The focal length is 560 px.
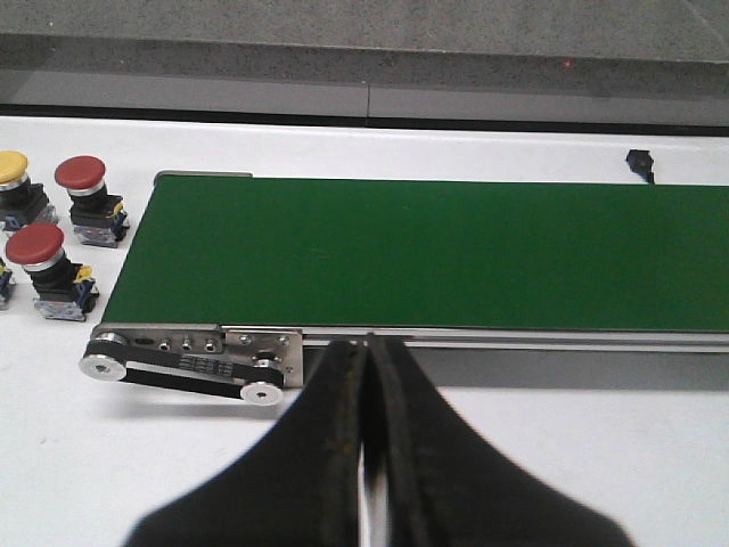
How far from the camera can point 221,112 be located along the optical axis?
627mm

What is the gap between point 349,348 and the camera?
111 mm

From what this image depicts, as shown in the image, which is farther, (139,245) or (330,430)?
(139,245)

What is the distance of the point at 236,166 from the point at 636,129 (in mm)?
448

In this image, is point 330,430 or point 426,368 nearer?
point 330,430

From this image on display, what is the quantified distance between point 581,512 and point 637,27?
26.59 inches

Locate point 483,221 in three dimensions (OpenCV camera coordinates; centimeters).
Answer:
(9.1, -2.0, 43.0)

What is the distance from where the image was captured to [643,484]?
1.194 ft

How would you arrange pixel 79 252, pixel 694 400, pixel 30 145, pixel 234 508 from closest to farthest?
pixel 234 508 → pixel 694 400 → pixel 79 252 → pixel 30 145

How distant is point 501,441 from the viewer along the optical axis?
38.1cm

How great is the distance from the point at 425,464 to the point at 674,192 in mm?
469

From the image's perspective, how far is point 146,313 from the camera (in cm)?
35.7

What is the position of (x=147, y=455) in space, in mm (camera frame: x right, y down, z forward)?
(-141, 134, 364)

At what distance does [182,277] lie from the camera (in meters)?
0.380

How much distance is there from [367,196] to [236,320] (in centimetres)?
15.1

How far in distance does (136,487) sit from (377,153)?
387 millimetres

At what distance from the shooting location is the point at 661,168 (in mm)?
602

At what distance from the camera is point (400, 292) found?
1.240ft

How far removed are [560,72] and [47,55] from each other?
52.6cm

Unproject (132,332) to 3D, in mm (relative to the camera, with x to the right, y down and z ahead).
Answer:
(-145, 52, 349)

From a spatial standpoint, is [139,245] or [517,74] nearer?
[139,245]

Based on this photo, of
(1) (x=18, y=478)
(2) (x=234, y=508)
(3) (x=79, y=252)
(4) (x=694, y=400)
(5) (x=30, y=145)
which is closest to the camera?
(2) (x=234, y=508)

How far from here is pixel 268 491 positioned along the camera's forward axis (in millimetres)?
64
